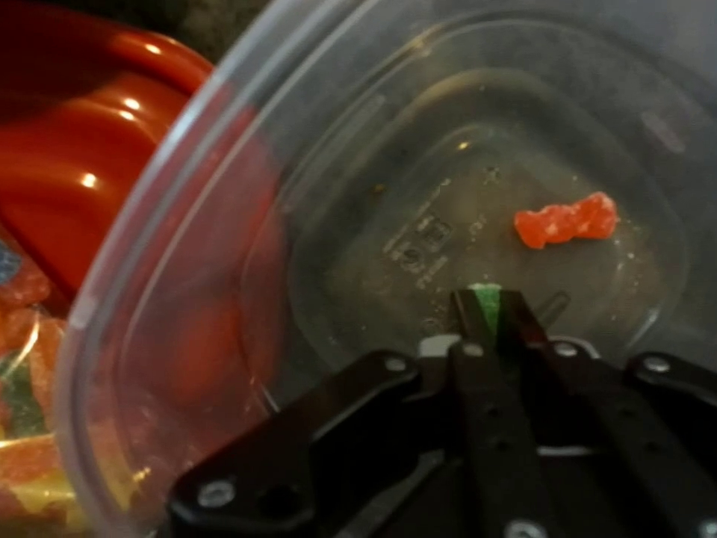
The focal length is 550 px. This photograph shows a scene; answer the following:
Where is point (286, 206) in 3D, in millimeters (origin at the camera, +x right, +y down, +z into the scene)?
(-21, -18, 161)

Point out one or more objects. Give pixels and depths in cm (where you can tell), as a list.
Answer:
- red gummy (565, 221): 16.0 cm
- transparent bowl (358, 232)

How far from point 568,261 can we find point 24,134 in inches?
6.41

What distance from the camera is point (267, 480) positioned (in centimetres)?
8.8

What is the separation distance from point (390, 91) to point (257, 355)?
8.7 cm

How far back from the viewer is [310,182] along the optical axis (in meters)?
0.16

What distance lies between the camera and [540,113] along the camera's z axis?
157mm

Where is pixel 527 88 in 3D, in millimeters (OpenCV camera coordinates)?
(48, -52, 155)

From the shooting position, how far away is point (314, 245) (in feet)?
0.56

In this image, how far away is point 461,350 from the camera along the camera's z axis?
0.13 metres

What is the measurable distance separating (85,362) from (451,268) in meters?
0.11

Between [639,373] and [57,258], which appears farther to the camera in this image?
[57,258]

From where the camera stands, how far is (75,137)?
0.517 ft

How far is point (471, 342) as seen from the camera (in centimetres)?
13.1

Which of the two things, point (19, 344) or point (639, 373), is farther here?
point (19, 344)

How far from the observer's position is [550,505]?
0.237ft

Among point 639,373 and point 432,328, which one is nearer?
point 639,373

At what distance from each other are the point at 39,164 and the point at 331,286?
0.09 m
